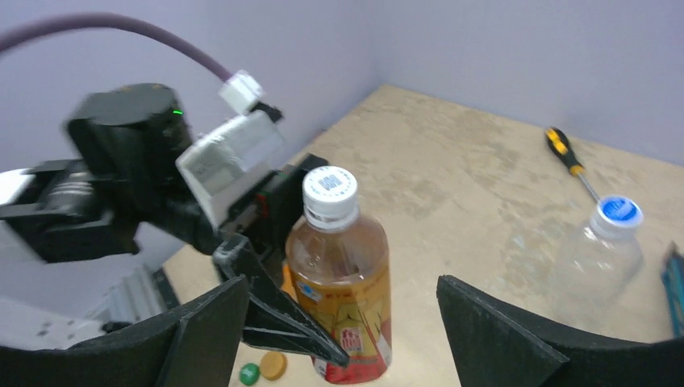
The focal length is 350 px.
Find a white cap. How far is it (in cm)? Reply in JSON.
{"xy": [331, 187], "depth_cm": 19.1}
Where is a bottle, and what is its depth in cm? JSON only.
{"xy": [335, 246], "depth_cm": 20.5}
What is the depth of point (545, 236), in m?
0.51
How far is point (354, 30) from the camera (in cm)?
85.0
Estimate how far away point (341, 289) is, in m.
0.21
